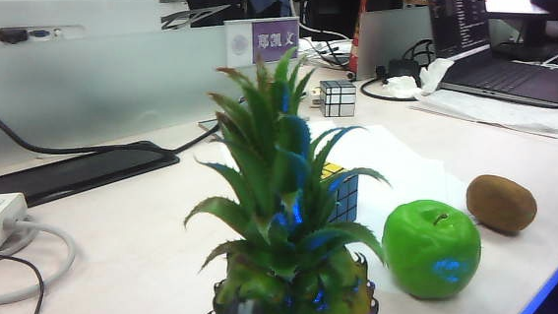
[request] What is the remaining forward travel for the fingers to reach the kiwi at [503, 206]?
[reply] about 31 centimeters
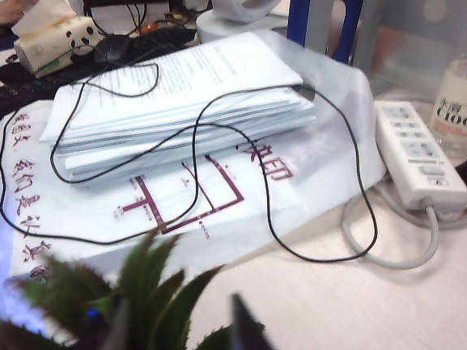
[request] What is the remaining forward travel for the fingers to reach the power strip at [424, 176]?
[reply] about 26 centimeters
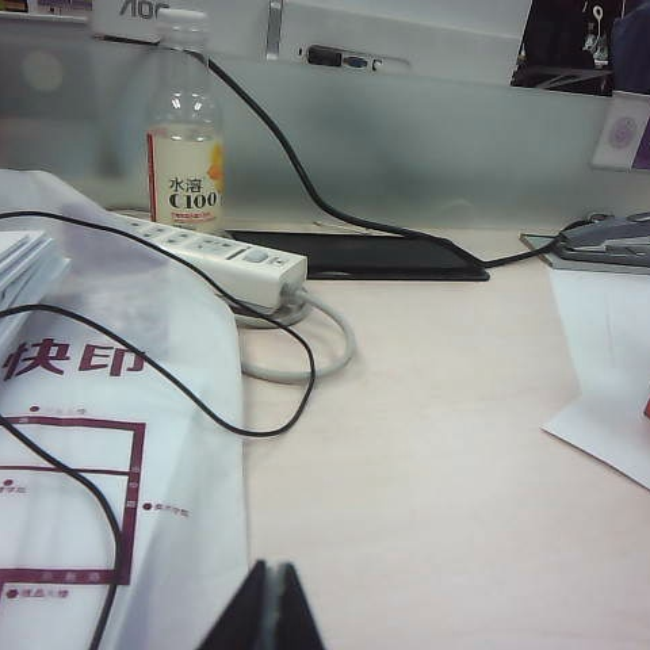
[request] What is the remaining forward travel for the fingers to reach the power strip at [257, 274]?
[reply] about 35 centimeters
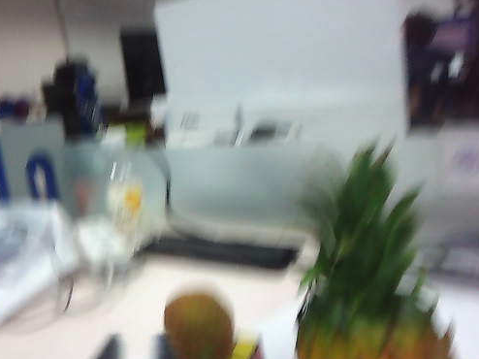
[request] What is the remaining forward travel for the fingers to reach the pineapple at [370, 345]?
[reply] about 11 centimeters
